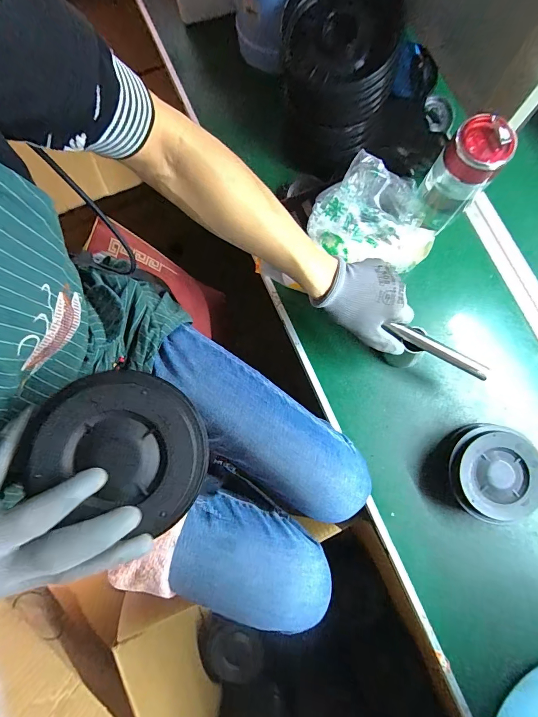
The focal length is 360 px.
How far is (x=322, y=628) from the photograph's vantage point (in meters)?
0.70

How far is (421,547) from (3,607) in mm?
625

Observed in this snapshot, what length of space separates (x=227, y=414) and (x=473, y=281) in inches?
16.96

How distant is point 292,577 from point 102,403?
268 millimetres

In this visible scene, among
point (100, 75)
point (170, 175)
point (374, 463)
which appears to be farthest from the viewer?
point (374, 463)

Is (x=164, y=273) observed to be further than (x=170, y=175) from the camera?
Yes

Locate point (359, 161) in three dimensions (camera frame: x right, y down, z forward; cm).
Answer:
(11.1, -24.4, 44.1)

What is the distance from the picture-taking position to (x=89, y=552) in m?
0.23

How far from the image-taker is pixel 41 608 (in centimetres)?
61.7

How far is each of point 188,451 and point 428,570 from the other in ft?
1.36

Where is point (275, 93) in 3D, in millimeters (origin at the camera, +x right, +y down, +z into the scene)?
(11, -463, 626)

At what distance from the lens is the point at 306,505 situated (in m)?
0.41

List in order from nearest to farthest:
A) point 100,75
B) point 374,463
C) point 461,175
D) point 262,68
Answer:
point 100,75 → point 461,175 → point 374,463 → point 262,68

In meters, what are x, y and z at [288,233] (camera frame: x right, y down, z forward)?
(0.021, -0.134, 0.384)

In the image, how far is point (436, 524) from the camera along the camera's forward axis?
495 millimetres

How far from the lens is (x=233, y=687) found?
0.70m

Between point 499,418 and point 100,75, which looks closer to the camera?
point 100,75

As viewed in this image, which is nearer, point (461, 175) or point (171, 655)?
point (461, 175)

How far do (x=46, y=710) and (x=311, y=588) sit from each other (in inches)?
16.28

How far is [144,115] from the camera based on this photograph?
0.876 ft

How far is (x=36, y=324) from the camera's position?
0.26m

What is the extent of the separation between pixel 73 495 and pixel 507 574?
0.56 metres

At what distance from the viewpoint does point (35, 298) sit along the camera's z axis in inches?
10.16
